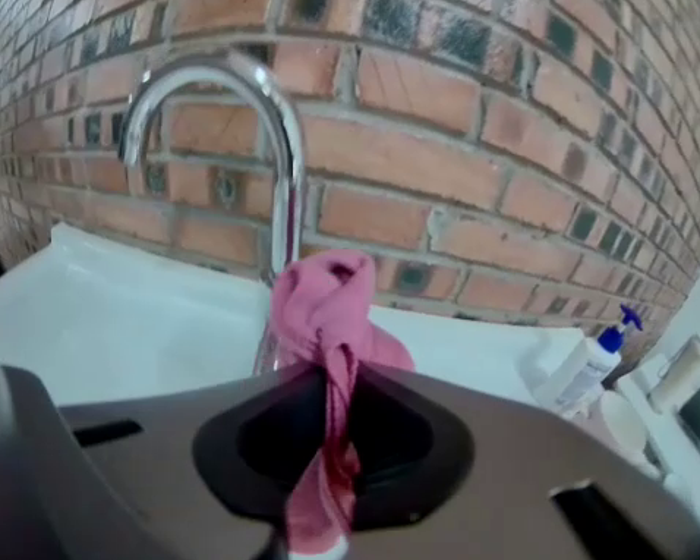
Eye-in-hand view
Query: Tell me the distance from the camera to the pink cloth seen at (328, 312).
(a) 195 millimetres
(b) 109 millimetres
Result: b
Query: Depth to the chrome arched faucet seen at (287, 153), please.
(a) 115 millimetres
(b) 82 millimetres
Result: a
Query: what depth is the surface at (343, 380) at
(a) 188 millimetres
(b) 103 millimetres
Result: b
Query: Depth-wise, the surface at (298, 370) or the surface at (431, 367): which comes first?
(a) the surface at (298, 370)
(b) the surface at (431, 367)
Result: a
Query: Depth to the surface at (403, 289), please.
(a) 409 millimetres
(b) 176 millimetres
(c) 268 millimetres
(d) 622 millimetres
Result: c
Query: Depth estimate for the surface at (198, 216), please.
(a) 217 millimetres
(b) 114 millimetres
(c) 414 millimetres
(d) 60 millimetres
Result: a
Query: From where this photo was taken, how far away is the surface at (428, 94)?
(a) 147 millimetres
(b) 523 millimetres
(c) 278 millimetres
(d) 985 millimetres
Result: a
